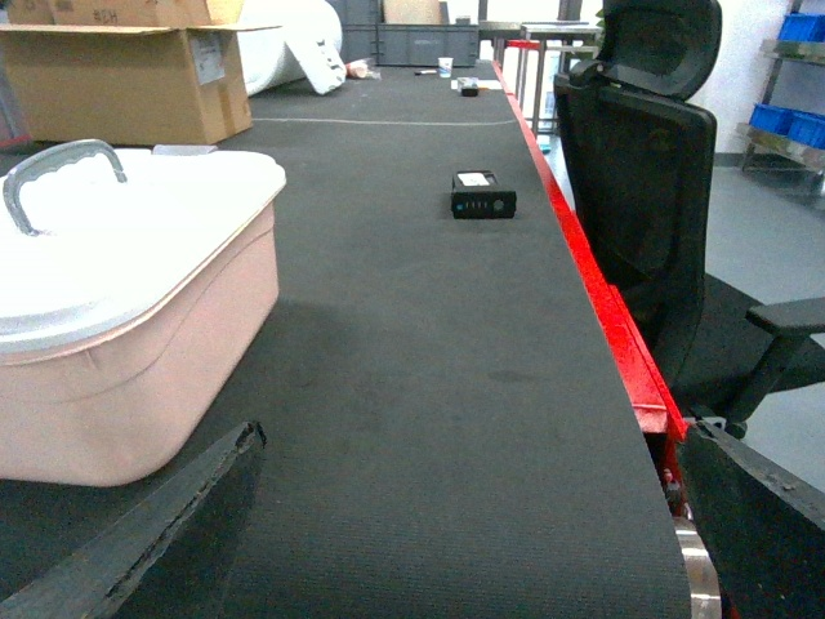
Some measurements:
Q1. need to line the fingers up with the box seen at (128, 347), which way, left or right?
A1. left

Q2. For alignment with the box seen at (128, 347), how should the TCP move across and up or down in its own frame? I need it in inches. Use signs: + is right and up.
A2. [-7.0, -3.5]

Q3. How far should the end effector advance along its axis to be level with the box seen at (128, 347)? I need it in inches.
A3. 6.5

